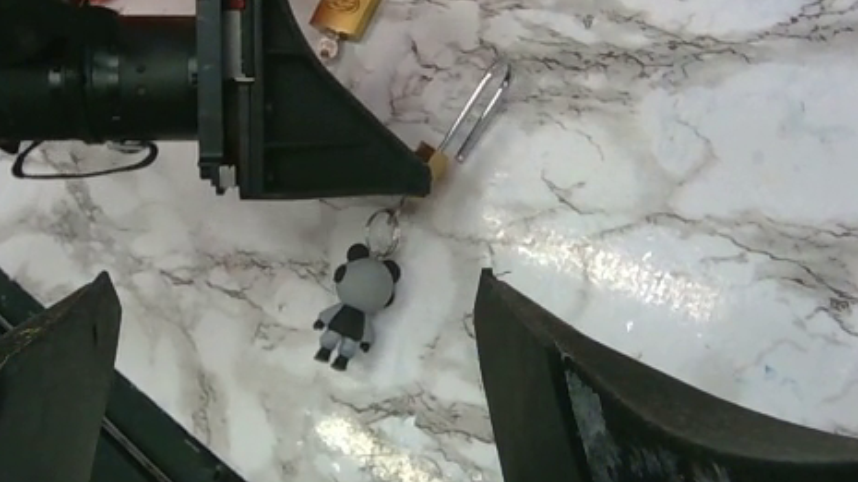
- the padlock at column 345, row 10 side-to-side offset from the jaws: Right by 20 mm.
- L/R of the grey bear-shaped charm w.r.t. gripper: Right.
- the grey bear-shaped charm offset from the fingertips along pointing direction: 107 mm.
- the padlock at column 345, row 10 distance to camera: 410 mm.
